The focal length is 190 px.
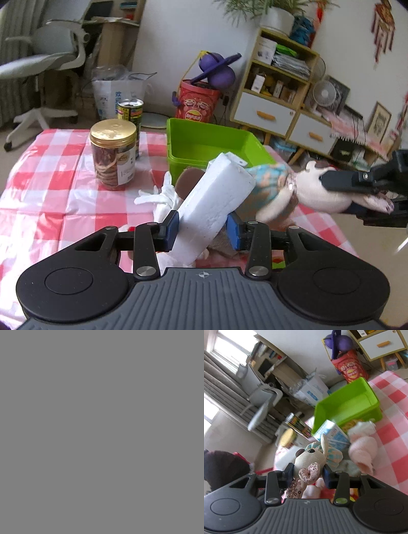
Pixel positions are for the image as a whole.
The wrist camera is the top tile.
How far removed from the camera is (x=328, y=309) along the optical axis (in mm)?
35

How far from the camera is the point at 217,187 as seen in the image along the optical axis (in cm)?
12.7

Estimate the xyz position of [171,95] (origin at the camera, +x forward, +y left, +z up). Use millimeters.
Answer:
(1301, 233, 563)

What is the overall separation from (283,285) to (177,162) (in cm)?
28.9

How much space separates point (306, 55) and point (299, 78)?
7.78 inches

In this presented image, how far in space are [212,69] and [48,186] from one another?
3.163 feet

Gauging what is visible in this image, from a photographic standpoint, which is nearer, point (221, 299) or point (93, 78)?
point (221, 299)

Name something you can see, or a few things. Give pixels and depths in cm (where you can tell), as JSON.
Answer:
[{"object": "gold-lidded cookie jar", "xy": [114, 152], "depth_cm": 27.5}, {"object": "drink can", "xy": [130, 112], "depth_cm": 33.3}, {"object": "white foam block", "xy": [214, 203], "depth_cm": 12.9}, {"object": "empty green bin", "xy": [212, 145], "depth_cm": 53.7}, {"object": "brown disc", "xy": [189, 183]}]

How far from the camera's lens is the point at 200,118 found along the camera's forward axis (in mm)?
1149

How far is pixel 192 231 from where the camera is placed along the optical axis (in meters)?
0.134

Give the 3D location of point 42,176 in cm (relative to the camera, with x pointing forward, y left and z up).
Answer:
(28.4, 32.5, -1.0)

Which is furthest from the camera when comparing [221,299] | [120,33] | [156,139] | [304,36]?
[120,33]

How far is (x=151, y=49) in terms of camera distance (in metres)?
1.115

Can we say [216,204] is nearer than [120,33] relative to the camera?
Yes

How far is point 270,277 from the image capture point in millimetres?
57

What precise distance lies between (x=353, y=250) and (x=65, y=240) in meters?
0.580

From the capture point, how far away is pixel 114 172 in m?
0.300

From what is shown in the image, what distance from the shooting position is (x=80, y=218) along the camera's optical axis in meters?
0.251
